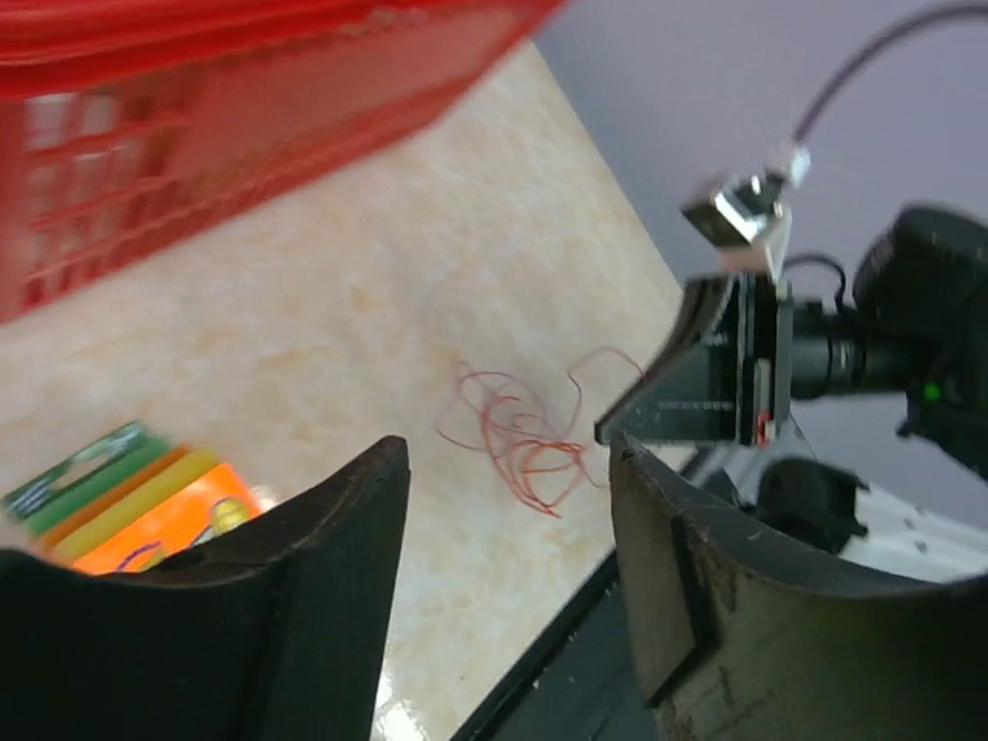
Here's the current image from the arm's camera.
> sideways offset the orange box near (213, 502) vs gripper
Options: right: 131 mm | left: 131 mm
left: 131 mm
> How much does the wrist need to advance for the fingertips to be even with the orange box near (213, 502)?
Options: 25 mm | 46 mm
46 mm
